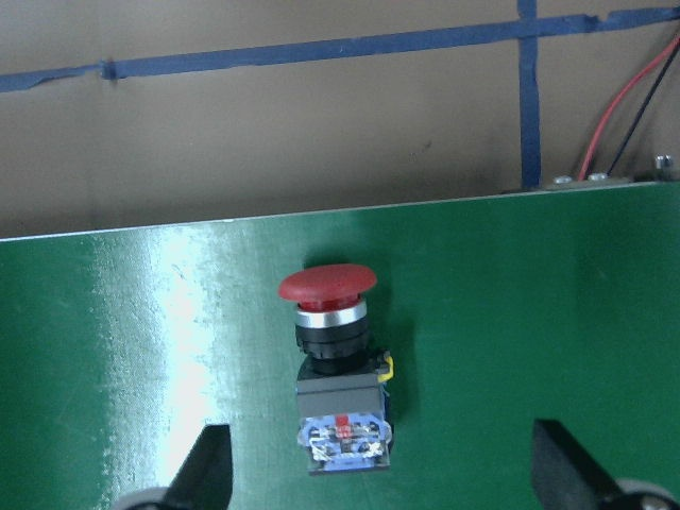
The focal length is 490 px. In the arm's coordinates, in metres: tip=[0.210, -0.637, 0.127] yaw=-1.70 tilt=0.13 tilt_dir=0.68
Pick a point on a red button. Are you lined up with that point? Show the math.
Red button: at (332, 287)
Going straight down, the gripper lands at: (380, 398)
Gap right in the image ≈ -0.019 m
Gap up in the image ≈ 0.044 m
Image right, in the arm's axes = (cos(yaw), sin(yaw)) = (cos(-1.70), sin(-1.70)) = (-0.129, -0.992)
Image up, in the arm's axes = (-sin(yaw), cos(yaw)) = (0.992, -0.129)
Move = gap right * image right + gap up * image up = -0.019 * (-0.129, -0.992) + 0.044 * (0.992, -0.129) = (0.046, 0.013) m
Goal = tip + move = (0.210, -0.637) + (0.046, 0.013) = (0.256, -0.624) m
Length of the move = sqrt(0.046^2 + 0.013^2) = 0.048 m
Lined up (within 0.02 m)? 0.048 >= 0.02, so no
